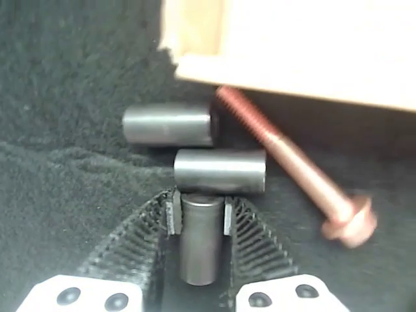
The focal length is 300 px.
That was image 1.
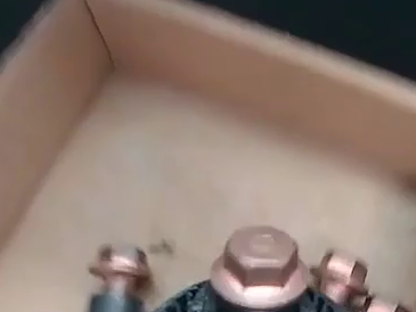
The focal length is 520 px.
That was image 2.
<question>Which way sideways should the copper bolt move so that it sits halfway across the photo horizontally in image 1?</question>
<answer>Left.</answer>
